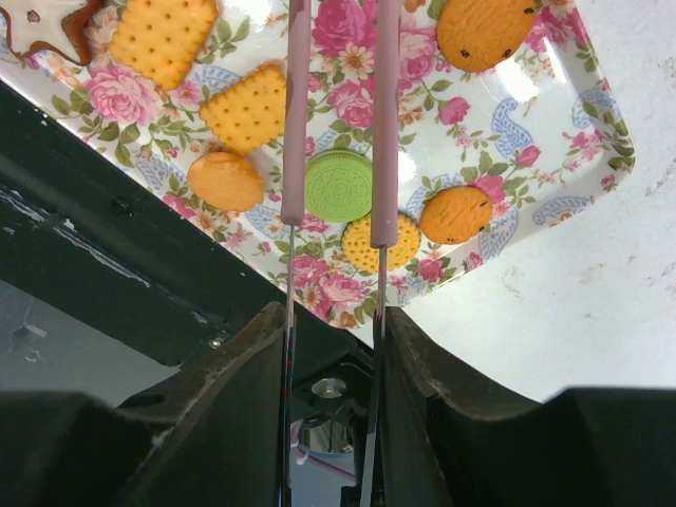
Q: Counting sideways only, which of the green round or the orange round cookie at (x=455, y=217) sits farther from the right side of the frame?
A: the green round
Q: If the orange round cookie and the green round were swept leftward together in the camera's view, which of the orange round cookie or the green round would be at the back, liable to be bumped from behind?
A: the orange round cookie
